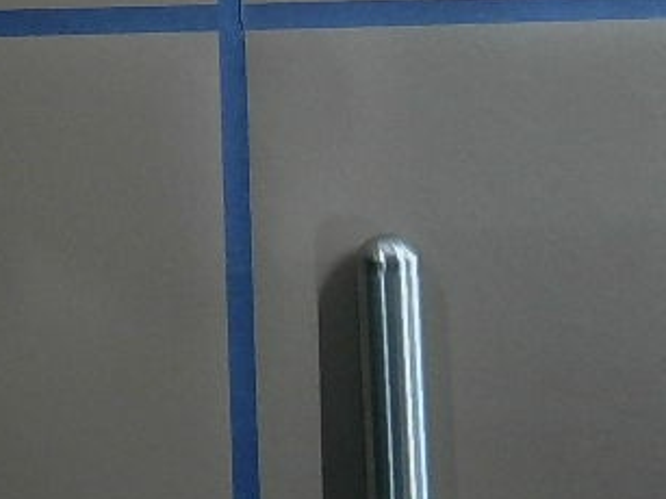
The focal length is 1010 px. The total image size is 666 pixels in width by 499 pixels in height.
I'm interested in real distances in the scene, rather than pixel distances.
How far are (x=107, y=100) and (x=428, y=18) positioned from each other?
0.122m

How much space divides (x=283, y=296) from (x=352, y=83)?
0.082 metres

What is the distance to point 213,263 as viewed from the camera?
1.208 feet

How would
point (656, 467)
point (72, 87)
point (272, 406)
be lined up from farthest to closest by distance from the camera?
point (656, 467) → point (272, 406) → point (72, 87)

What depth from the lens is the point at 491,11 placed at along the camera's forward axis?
1.232ft

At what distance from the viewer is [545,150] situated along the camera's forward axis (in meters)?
0.383

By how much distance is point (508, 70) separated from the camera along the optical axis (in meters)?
0.378

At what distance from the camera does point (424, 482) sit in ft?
1.230

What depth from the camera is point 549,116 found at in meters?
0.382

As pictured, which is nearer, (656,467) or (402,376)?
(402,376)

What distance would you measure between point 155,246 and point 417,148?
0.337 ft

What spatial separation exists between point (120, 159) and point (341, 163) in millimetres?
81

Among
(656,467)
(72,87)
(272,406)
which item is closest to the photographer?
(72,87)

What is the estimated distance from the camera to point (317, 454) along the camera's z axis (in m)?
0.381

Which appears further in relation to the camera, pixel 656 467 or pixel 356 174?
pixel 656 467

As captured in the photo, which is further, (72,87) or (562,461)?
(562,461)

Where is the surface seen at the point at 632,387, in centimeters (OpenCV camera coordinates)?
(11.0, 5.0, 39.7)

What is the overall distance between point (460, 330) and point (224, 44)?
0.449ft

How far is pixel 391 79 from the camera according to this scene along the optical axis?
37.2 centimetres

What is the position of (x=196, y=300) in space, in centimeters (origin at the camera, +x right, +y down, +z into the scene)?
(-5.0, 1.9, 36.9)

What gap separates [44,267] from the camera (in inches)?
14.13

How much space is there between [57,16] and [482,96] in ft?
0.521

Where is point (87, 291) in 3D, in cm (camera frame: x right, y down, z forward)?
(-8.9, 1.6, 36.2)
